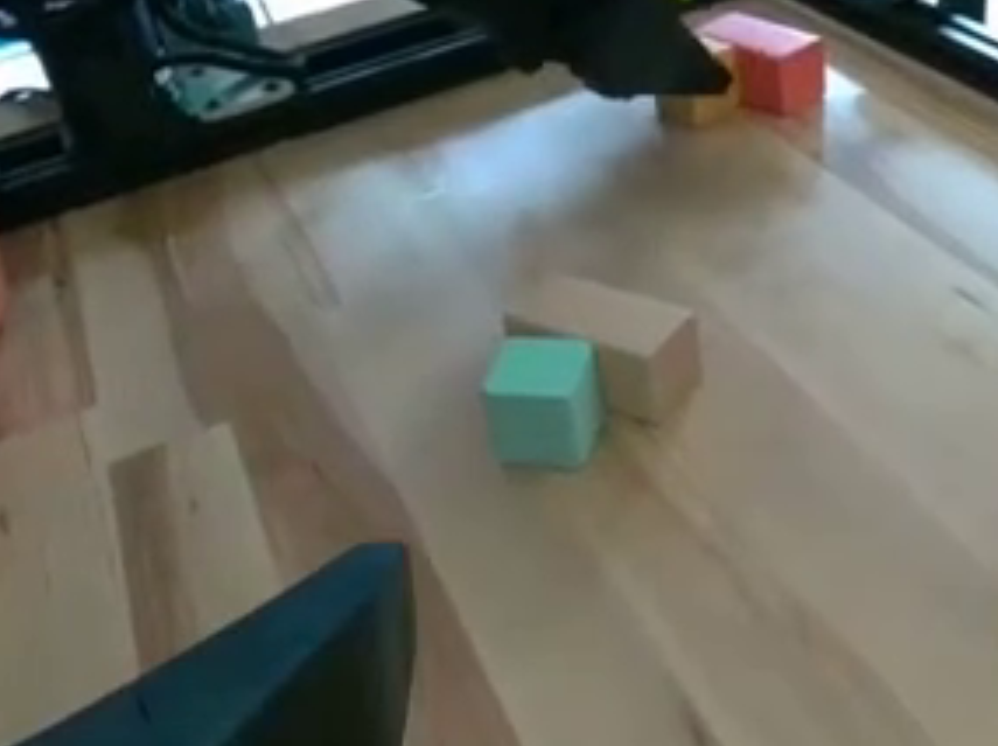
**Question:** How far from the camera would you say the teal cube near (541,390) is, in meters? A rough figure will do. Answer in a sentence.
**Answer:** The distance between the lens and the teal cube near (541,390) is 0.35 meters.

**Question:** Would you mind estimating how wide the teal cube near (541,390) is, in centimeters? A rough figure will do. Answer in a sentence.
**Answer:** The teal cube near (541,390) is approximately 4 centimeters in width.

